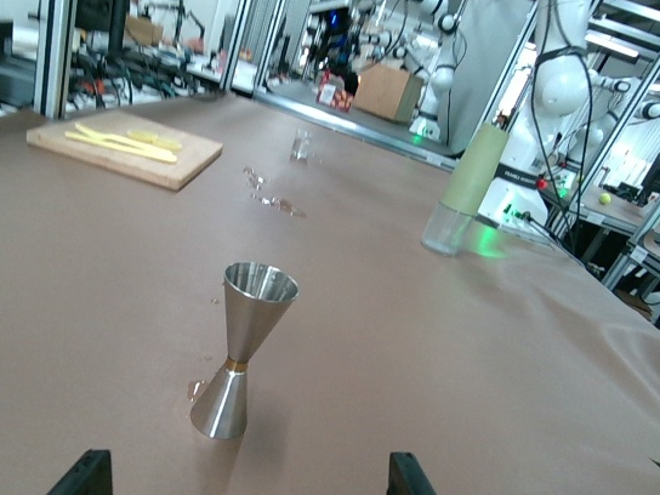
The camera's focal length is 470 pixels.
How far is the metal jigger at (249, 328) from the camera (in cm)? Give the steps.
Physical size ≈ 12.3 cm
Edges: (223, 438), (265, 264)
Size in pixels = √((265 − 223)² + (438 − 264)²) = 179 px
Depth = focal length × physical size ÷ size in pixels = 470 × 12.3 ÷ 179 = 32.3 cm
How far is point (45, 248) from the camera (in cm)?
46.4
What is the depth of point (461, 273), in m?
0.80
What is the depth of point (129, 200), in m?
0.63
